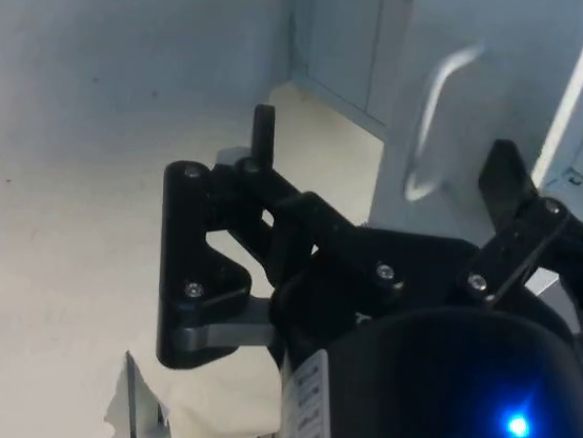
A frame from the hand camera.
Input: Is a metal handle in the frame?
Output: Yes
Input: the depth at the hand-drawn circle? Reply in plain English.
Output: The camera can't see the hand-drawn circle from here.
